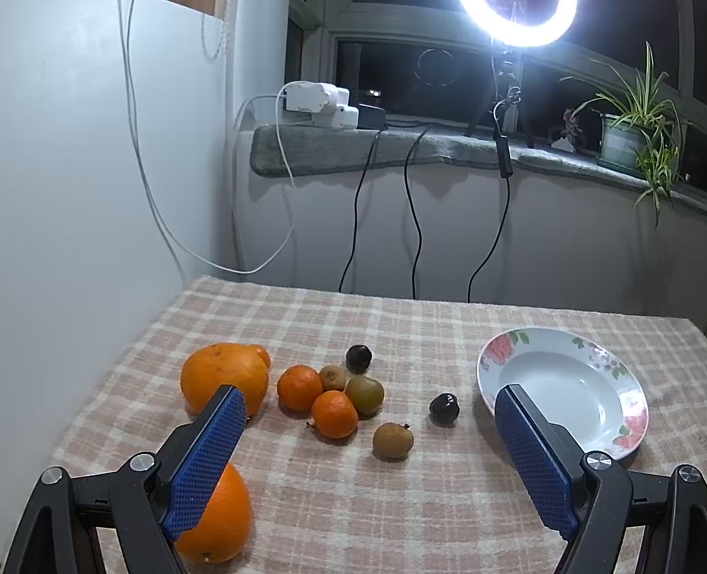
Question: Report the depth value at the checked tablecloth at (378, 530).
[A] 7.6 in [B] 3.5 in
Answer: A

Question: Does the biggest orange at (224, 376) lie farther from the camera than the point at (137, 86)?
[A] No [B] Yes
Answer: A

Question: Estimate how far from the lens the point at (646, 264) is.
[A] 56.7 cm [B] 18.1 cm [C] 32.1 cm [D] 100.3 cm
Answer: A

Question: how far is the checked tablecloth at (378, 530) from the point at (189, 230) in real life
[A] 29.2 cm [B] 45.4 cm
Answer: B

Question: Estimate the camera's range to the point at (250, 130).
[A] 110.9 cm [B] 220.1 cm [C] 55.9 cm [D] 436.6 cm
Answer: C

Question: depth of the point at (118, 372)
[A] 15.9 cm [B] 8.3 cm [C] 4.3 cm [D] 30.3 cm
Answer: D

